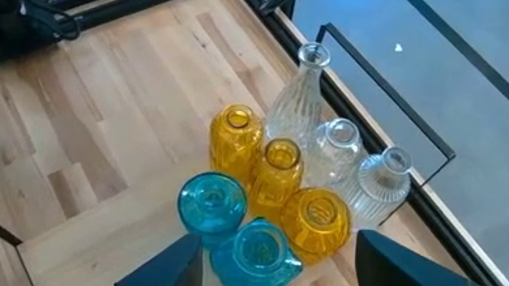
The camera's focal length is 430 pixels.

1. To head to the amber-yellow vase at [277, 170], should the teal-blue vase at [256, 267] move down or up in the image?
Up
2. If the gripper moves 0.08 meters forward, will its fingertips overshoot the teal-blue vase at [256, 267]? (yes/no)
No
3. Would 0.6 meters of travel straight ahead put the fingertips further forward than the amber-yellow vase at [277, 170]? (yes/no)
Yes
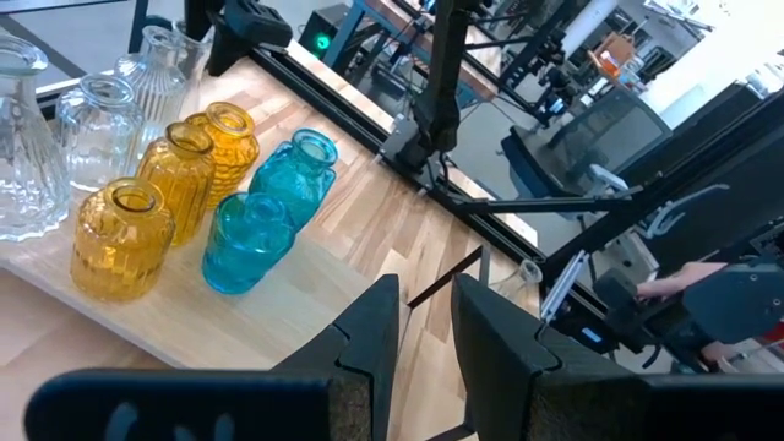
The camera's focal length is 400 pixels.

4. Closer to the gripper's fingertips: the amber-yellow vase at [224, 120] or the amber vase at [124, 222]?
The amber vase
